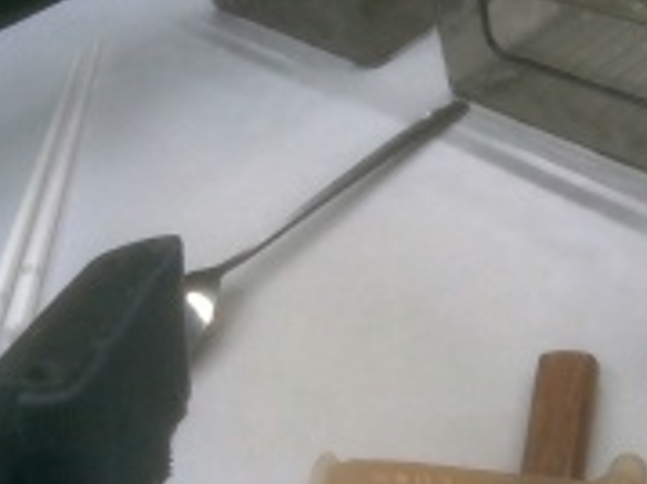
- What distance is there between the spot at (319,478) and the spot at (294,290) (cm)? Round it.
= 9
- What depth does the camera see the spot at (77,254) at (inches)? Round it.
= 13
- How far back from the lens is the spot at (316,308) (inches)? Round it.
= 10
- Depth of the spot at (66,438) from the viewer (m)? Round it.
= 0.07
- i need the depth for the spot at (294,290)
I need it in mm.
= 275
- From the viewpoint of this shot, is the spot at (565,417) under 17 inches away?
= Yes
